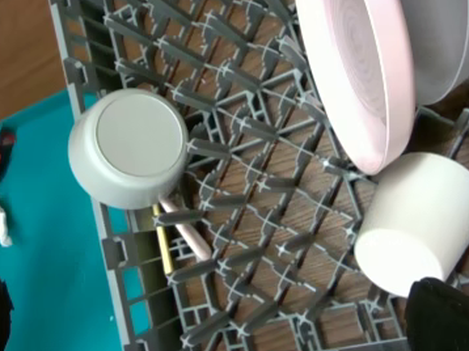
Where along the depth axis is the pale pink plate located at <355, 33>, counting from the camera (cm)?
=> Close to 33.5 cm.
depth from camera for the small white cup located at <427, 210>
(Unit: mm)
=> That's 275 mm.
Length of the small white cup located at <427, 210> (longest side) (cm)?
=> It's about 10.3 cm long.
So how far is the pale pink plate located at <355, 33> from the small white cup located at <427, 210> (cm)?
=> Around 14.6 cm, point to point.
